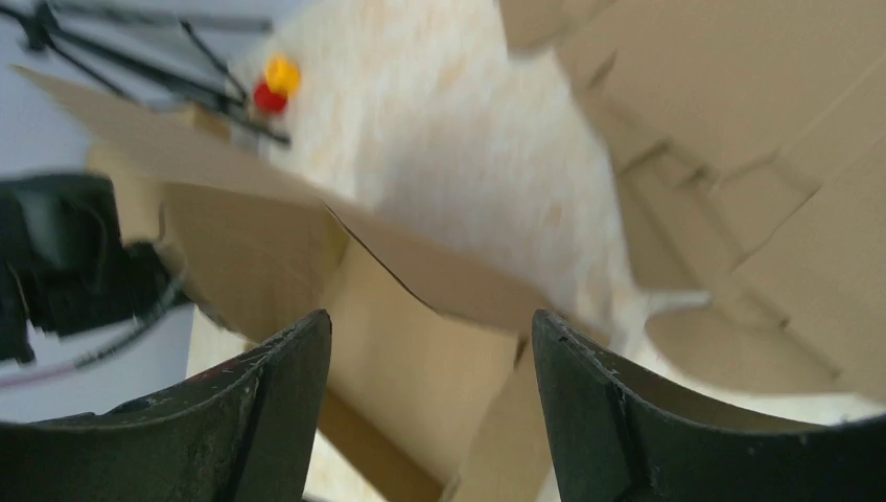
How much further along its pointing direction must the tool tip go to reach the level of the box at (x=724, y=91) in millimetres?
About 185 millimetres along the axis.

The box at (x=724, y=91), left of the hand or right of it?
Right, I think.

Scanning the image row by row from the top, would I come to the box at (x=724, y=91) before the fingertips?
Yes.

